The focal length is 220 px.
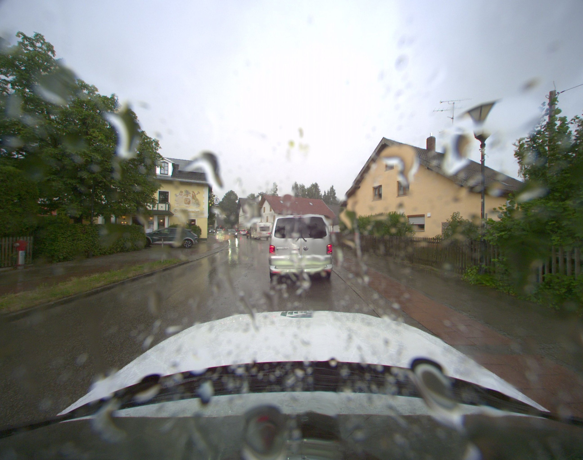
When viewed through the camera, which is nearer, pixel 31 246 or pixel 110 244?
pixel 31 246

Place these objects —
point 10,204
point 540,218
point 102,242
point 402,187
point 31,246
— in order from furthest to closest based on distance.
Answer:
1. point 402,187
2. point 102,242
3. point 31,246
4. point 10,204
5. point 540,218

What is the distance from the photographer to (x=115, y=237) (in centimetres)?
1179

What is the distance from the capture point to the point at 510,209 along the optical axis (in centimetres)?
493

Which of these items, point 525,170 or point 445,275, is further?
point 445,275

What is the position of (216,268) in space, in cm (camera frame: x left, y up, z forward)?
(330, -162, 905)

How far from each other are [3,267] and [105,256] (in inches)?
157

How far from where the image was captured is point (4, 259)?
7.22 metres

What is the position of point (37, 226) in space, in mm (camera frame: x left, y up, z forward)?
(9542, 76, 8077)

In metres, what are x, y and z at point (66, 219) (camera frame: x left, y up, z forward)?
(19.12, 0.75, 18.22)

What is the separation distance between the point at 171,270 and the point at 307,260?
675cm

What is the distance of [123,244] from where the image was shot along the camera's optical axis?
1258 cm

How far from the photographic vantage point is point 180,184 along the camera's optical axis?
24.6 m

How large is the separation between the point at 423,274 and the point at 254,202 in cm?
7170

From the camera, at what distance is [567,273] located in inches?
148

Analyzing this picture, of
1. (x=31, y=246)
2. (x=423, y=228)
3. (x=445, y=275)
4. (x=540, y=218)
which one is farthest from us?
(x=423, y=228)

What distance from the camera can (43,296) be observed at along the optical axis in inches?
190

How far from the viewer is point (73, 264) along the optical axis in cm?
879

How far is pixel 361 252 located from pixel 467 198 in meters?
6.62

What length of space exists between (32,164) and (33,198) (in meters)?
2.32

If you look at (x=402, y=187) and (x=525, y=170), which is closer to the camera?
(x=525, y=170)

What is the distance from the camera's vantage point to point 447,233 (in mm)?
10927

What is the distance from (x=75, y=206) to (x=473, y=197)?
1978 cm
